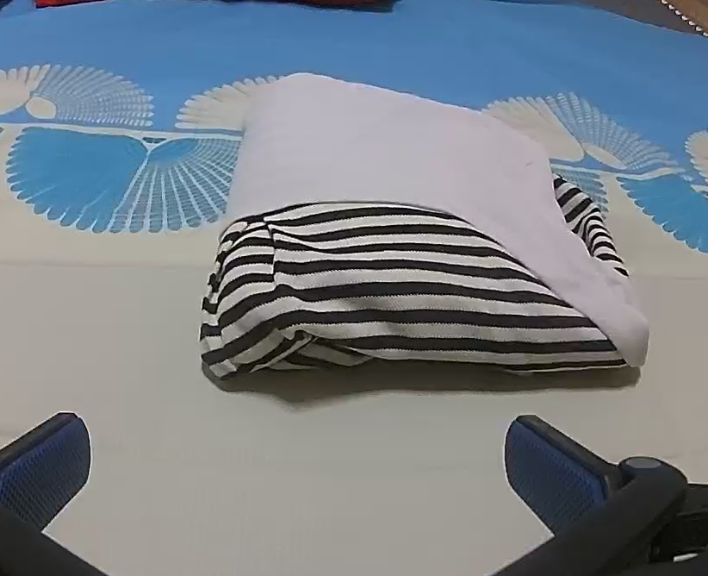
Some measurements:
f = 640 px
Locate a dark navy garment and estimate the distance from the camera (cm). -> not in frame
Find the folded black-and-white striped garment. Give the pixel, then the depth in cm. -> column 406, row 284, 36.7 cm
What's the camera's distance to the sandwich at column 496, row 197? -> no sandwich visible
